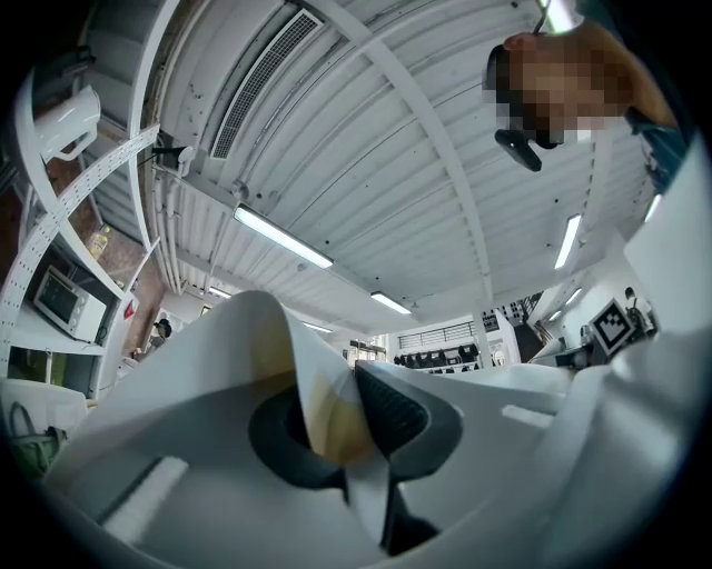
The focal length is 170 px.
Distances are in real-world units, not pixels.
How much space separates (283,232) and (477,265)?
301.2 centimetres

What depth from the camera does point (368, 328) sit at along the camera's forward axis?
18.319 ft

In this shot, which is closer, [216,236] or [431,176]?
[431,176]

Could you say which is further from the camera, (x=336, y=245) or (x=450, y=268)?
(x=450, y=268)

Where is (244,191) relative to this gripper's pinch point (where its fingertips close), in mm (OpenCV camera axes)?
(-914, -817, 1059)

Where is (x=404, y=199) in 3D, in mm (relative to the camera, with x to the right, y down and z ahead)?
(560, -887, 1644)

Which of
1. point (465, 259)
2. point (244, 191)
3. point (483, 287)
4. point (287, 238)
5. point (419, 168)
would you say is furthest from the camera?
point (483, 287)

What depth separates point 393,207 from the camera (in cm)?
173.5

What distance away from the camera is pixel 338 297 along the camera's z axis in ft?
12.060

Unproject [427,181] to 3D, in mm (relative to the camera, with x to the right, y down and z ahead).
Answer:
(755, -1005, 1444)

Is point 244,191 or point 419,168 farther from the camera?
point 419,168

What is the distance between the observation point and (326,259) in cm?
194.8

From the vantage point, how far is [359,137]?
3.764ft

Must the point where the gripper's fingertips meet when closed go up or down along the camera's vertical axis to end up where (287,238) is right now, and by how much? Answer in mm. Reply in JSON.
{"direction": "up", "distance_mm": 509}

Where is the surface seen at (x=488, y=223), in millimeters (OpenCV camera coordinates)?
(1780, -759, 1761)

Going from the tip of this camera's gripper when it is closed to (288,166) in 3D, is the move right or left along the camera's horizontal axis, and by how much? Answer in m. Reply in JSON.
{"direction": "left", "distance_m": 0.610}

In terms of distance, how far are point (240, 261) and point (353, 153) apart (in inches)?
100.06

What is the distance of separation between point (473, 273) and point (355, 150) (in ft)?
9.300

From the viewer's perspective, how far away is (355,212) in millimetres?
1825

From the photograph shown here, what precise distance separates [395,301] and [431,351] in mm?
1730

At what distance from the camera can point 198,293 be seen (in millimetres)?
3675

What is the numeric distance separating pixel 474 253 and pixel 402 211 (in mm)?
1484

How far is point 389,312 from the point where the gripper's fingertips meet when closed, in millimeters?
4439

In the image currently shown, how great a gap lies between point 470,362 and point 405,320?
214.4cm

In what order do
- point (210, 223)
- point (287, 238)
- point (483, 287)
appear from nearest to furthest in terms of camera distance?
point (287, 238) < point (210, 223) < point (483, 287)

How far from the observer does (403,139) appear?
113.2 centimetres

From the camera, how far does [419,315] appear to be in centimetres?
447.2
